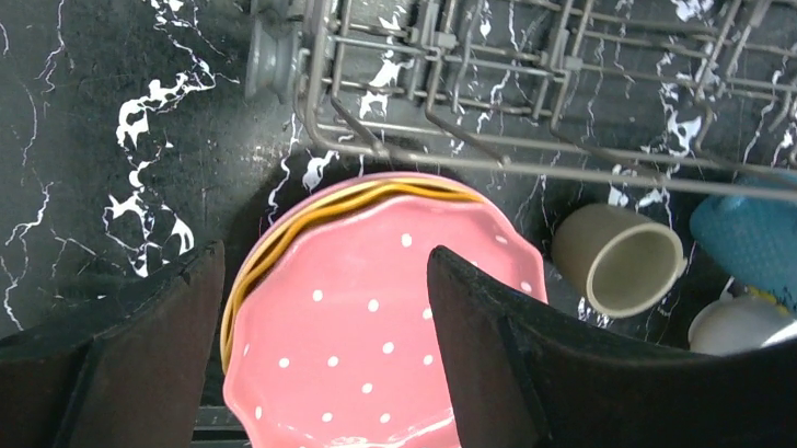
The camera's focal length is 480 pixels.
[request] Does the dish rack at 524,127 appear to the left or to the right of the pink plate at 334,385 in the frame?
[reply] right
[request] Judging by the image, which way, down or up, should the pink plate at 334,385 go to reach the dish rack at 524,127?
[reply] up
